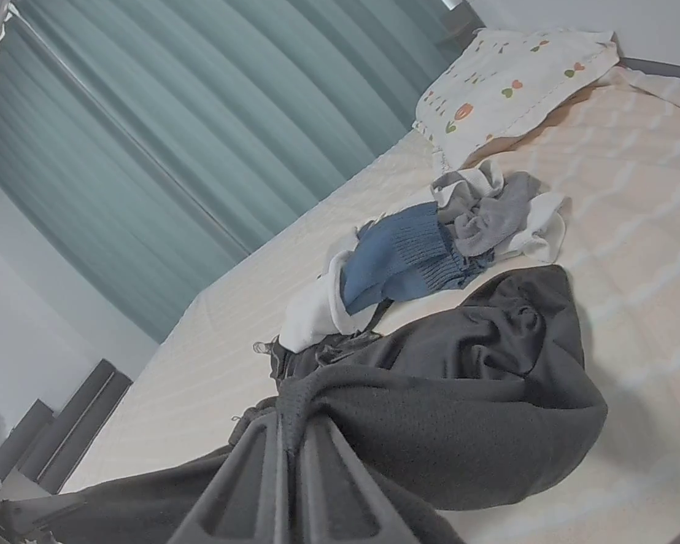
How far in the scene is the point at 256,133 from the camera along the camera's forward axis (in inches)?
60.44

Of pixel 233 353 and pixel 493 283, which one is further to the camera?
pixel 233 353

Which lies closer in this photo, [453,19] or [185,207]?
[453,19]

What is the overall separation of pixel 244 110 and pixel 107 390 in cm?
250.9

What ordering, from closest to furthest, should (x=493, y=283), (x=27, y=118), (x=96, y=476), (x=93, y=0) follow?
(x=493, y=283) → (x=96, y=476) → (x=93, y=0) → (x=27, y=118)

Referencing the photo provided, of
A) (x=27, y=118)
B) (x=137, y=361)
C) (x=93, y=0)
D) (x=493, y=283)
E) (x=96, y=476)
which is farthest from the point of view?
(x=137, y=361)

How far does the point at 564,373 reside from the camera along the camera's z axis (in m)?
0.215

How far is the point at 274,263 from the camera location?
1.168m

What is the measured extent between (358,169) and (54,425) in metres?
2.845

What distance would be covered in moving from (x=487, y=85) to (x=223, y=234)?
5.621ft

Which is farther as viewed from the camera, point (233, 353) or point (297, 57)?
point (297, 57)

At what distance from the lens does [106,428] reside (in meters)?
1.042

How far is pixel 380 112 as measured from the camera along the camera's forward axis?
1.442 metres

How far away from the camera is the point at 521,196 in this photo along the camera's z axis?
1.288ft

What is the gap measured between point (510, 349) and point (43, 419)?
293.7cm

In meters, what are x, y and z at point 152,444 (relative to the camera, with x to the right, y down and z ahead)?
(-0.476, 0.469, 0.690)

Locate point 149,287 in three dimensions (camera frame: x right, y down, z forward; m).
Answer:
(-1.557, 0.148, 2.315)

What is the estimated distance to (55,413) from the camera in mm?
1767

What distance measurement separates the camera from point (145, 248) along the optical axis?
6.794 ft

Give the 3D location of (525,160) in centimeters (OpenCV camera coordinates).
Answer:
(32.3, -18.2, 49.7)

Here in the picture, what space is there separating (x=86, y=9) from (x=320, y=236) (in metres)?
1.942

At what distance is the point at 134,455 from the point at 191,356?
1.301ft

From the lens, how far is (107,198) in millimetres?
1845
